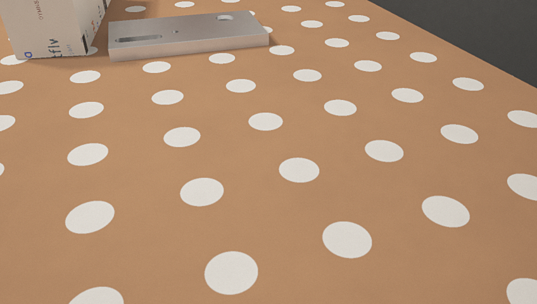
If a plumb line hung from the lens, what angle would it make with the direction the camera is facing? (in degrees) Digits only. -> 55
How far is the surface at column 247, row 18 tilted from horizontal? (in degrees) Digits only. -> 0
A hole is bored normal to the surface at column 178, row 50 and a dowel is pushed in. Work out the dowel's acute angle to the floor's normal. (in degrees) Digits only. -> 90
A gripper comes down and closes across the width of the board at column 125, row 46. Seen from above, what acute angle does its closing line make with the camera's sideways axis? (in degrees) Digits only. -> 73
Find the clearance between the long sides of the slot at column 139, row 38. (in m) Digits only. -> 0.01
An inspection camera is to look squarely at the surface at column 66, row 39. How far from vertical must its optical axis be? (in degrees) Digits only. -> 90
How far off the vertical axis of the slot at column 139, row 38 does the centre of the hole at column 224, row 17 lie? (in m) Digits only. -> 0.08
